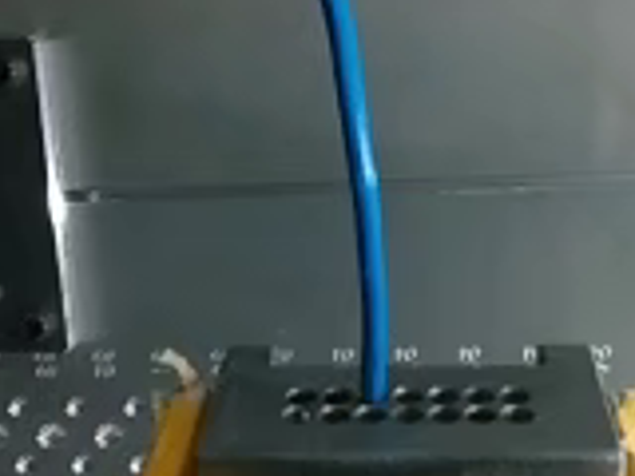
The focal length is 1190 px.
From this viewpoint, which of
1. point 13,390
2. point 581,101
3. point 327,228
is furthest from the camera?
point 13,390

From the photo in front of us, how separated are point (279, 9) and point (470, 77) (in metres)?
0.060

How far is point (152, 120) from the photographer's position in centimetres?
37.3

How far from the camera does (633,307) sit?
0.353 meters

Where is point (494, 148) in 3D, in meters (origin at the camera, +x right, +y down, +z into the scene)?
(0.052, -0.027, 0.353)

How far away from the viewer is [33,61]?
37.2 cm

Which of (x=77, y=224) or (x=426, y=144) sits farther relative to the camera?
(x=77, y=224)

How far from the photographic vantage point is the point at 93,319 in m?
0.391

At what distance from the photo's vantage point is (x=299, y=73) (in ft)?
1.183

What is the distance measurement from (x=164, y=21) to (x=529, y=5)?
0.110 m

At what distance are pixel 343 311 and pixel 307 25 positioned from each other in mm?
88

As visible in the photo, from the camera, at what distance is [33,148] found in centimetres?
37.9

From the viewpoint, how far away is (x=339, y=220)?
0.367 m

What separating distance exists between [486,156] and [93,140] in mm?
123

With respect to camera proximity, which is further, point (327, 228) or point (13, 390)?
point (13, 390)

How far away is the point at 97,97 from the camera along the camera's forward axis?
0.376 meters

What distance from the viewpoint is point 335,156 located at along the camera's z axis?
363 millimetres

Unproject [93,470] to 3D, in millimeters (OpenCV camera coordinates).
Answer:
(-74, 77, 401)

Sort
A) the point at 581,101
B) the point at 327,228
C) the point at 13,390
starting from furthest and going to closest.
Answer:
the point at 13,390
the point at 327,228
the point at 581,101

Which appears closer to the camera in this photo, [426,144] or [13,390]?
[426,144]

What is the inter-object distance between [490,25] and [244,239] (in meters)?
0.100

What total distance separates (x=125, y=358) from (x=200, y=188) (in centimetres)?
6.3

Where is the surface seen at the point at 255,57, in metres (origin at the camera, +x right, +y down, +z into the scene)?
(-0.018, -0.054, 0.362)
